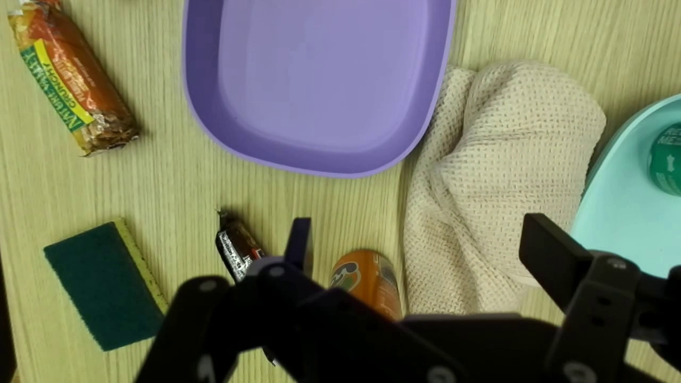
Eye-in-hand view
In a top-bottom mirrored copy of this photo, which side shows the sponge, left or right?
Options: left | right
left
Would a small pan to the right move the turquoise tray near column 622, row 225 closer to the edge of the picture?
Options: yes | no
no
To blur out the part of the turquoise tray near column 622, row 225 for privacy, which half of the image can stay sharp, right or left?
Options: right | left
left
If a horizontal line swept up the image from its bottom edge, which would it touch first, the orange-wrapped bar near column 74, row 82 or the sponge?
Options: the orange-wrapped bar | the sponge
the sponge
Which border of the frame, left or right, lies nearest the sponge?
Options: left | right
left
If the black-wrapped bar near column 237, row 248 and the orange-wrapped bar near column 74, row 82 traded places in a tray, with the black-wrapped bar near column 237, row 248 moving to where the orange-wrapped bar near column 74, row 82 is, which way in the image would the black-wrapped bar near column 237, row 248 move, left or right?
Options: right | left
left
